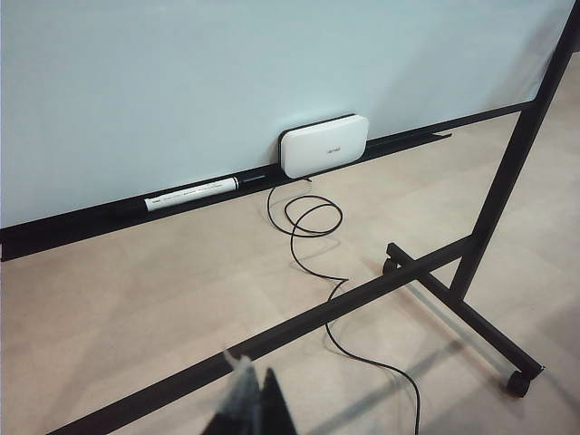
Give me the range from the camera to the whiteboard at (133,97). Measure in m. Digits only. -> 0.395
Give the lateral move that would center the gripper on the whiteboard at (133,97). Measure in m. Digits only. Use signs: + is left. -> 0.151
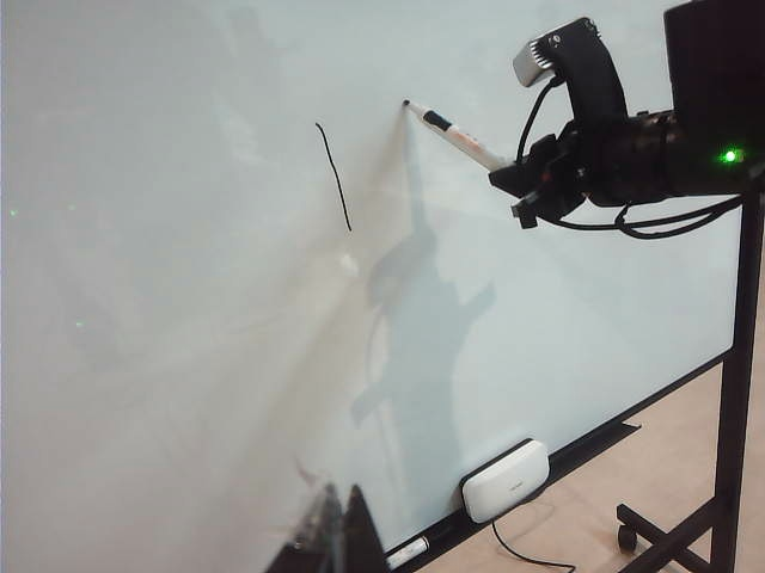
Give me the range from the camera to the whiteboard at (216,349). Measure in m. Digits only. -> 0.494
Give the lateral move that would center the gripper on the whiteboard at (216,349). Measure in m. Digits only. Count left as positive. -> 0.154
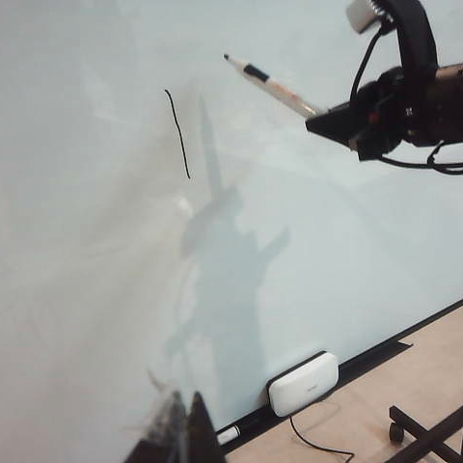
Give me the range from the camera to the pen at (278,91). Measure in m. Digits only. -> 0.428
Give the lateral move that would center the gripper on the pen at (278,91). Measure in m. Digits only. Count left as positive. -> -0.055
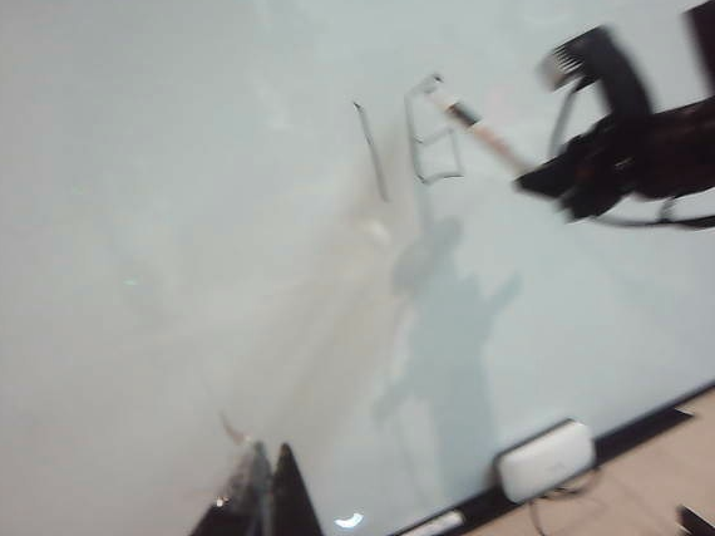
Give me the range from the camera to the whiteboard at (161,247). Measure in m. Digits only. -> 0.514
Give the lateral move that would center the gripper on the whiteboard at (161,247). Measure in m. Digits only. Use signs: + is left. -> 0.142
